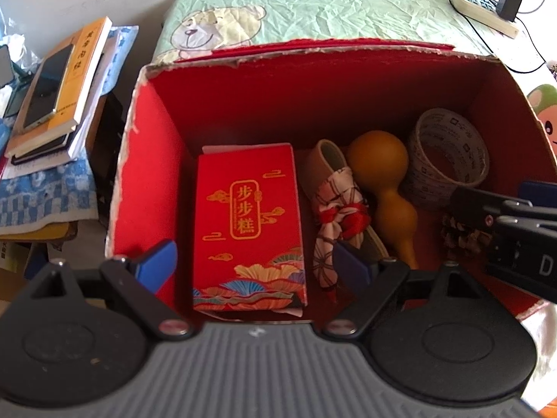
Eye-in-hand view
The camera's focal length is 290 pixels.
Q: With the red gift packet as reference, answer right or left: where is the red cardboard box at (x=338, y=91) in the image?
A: right
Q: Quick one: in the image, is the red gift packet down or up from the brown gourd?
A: down
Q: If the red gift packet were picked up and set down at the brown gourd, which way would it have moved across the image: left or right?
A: right
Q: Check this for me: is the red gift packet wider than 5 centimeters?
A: yes
